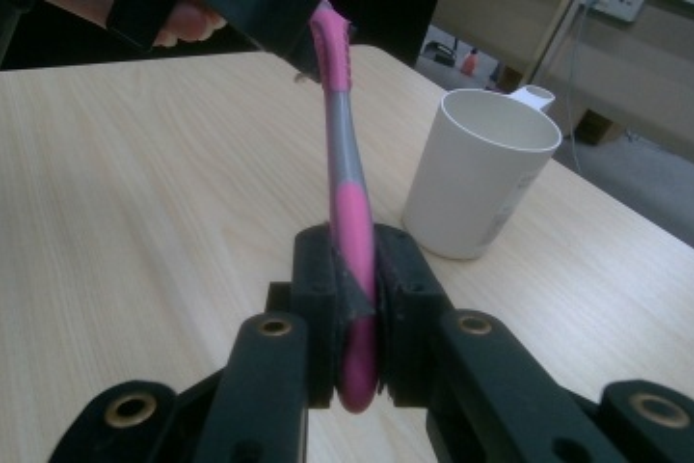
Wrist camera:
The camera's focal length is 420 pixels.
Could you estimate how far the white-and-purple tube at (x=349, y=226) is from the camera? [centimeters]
about 8 cm
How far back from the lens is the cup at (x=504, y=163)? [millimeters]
about 238 mm
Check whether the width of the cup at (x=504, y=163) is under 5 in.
yes
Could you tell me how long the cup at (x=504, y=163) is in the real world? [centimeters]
about 12 cm
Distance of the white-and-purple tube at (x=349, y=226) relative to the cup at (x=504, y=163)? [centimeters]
about 19 cm
